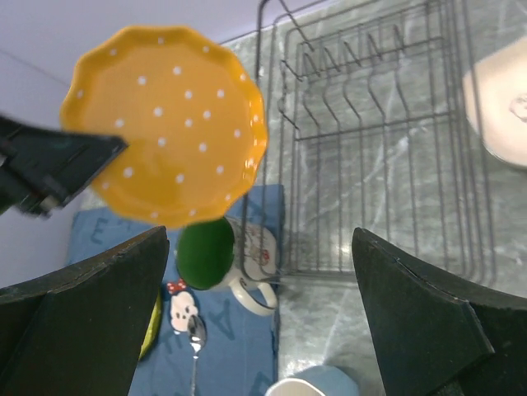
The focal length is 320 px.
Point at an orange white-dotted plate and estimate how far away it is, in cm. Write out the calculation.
Pixel: (163, 88)
Opposite edges: (109, 39), (224, 211)
Size in the image = √((224 - 109)² + (211 - 39)²) = 207 px
Actual size ≈ 19.2 cm
Depth = focal length × actual size / size in the image = 320 × 19.2 / 207 = 29.7 cm
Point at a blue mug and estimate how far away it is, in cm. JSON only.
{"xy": [319, 379], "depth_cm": 32.1}
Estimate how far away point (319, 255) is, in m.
0.449
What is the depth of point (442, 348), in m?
0.071
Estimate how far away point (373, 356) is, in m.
0.385
